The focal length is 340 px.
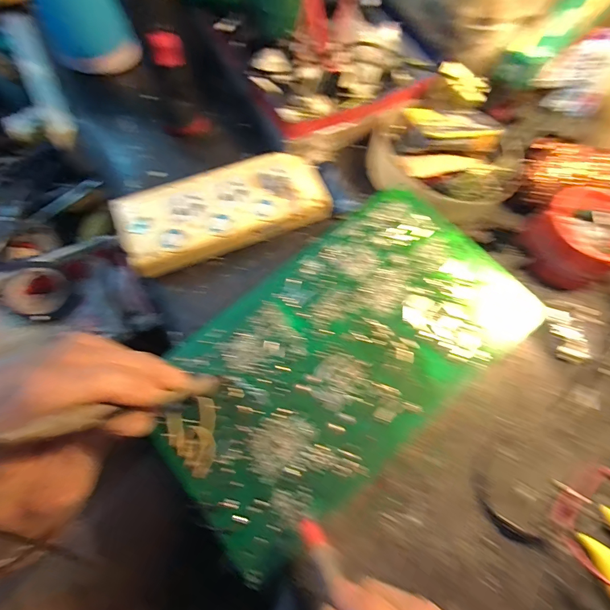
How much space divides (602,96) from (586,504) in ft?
1.157

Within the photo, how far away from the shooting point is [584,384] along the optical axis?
0.293 meters

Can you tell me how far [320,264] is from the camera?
0.279 meters

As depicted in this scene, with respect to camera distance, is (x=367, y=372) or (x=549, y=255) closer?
(x=367, y=372)

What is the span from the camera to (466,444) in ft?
0.892

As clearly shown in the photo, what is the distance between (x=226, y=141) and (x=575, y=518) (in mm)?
458

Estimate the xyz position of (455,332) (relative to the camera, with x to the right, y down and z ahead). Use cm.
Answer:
(11.3, 2.1, 25.8)

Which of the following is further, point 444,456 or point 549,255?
point 549,255

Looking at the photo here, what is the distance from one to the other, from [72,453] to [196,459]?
8.1 centimetres

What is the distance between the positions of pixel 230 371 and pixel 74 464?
10.5cm

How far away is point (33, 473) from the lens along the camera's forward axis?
0.156 metres

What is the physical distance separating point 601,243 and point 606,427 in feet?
0.510

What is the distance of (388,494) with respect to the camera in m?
0.253

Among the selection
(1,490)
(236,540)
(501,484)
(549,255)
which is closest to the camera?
(1,490)

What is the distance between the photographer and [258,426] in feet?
0.788

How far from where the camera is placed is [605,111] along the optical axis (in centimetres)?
32.2

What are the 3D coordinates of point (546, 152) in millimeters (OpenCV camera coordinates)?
(228, -144, 326)

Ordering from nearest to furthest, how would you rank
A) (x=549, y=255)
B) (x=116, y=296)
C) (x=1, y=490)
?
(x=1, y=490)
(x=549, y=255)
(x=116, y=296)

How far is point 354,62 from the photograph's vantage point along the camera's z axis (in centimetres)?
34.6

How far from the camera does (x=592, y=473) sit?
0.265 m

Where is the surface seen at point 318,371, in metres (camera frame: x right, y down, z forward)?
(0.010, 0.048, 0.251)

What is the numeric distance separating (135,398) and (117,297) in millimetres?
263

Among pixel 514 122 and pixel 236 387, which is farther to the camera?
pixel 514 122
